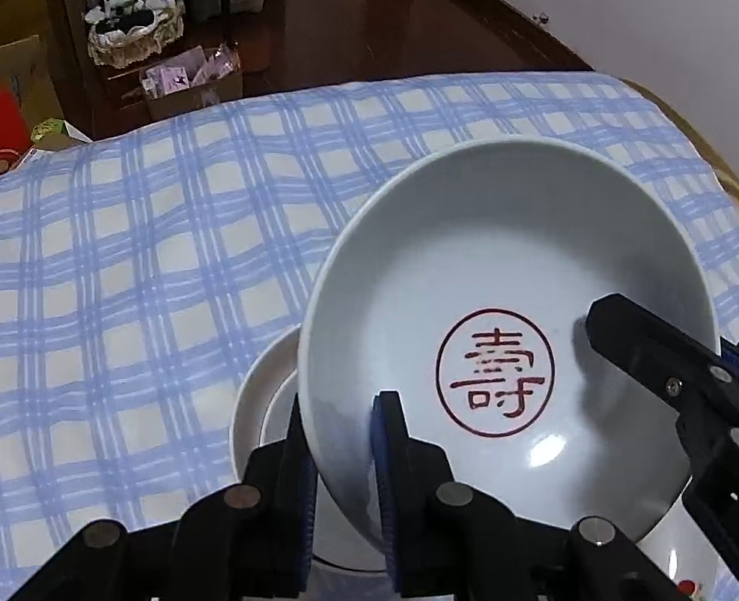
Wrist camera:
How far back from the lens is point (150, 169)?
approximately 347 mm

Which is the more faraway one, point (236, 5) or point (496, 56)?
point (496, 56)

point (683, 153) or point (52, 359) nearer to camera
point (52, 359)

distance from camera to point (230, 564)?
approximately 60 mm

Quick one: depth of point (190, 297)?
approximately 297 mm

